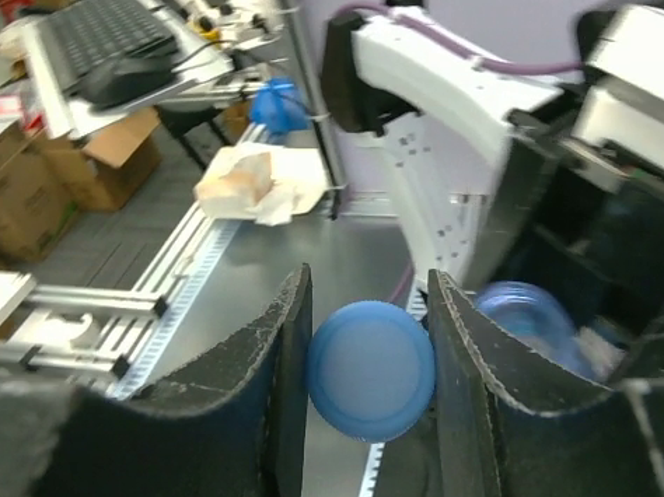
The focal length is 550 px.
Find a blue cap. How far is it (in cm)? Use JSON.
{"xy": [370, 364], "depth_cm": 13.3}
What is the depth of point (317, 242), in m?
0.909
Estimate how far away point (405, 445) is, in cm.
61.9
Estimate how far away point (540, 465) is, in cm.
5.1
